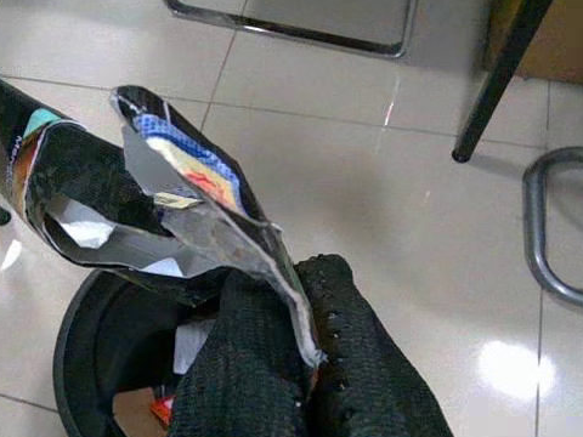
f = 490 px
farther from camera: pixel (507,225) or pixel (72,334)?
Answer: Pixel (507,225)
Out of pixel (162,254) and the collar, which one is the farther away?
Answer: I can't see the collar here.
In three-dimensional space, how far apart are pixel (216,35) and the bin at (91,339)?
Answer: About 25.6 in
